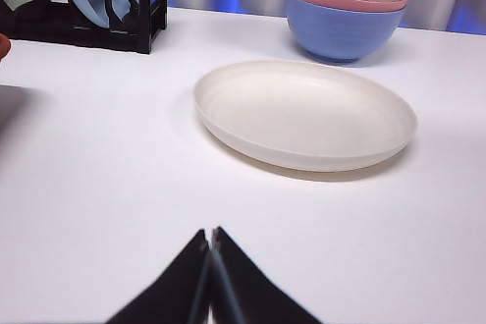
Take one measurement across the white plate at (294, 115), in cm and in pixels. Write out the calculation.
Physical size ≈ 19.1 cm
Edges: (195, 94), (411, 137)
Apparent size = √((411 − 195)² + (137 − 94)²) = 220 px
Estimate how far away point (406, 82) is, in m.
0.533
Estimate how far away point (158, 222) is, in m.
0.293
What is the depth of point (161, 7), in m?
0.607
